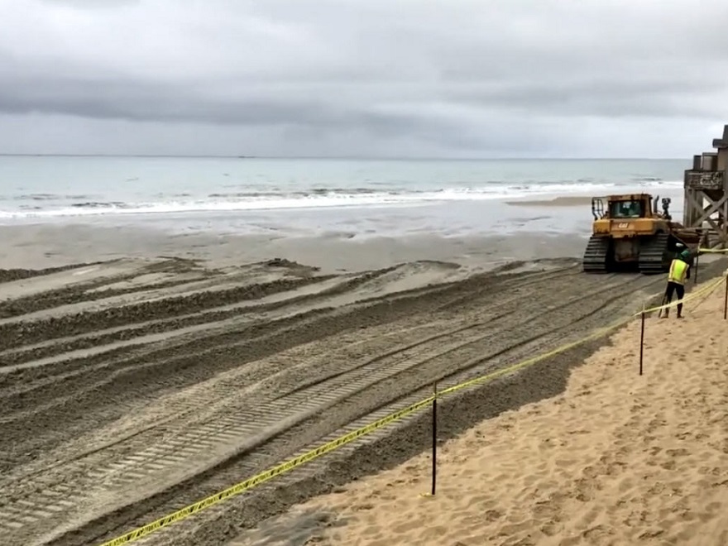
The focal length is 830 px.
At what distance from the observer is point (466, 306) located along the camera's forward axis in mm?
17202

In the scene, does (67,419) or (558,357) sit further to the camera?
(558,357)

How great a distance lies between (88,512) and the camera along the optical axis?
701cm

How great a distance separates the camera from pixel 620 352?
12609 mm

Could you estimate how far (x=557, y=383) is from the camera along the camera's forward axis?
36.4 feet

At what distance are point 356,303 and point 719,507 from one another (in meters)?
11.1

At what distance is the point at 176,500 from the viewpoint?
7341 mm

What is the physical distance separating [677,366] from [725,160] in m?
23.4

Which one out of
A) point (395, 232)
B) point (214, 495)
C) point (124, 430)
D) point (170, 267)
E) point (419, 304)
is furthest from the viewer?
point (395, 232)

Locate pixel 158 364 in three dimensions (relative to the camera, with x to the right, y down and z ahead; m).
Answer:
(-2.95, 1.31, 11.76)

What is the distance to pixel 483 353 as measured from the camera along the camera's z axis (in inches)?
509

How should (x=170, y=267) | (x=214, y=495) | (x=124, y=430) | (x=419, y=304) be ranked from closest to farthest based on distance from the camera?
(x=214, y=495), (x=124, y=430), (x=419, y=304), (x=170, y=267)

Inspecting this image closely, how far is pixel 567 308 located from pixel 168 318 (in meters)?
7.98

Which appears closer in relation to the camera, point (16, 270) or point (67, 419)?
point (67, 419)

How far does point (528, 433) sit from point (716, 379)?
314 centimetres

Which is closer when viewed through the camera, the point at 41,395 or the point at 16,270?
the point at 41,395

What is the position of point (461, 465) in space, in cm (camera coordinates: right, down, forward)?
(92, 182, 789)

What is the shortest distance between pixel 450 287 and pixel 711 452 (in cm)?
1157

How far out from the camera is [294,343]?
44.3 ft

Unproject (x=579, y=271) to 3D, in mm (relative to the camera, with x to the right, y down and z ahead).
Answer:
(5849, -34, 22846)

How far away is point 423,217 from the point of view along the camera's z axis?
42.9 metres

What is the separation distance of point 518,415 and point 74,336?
762 cm

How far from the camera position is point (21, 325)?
13.8m
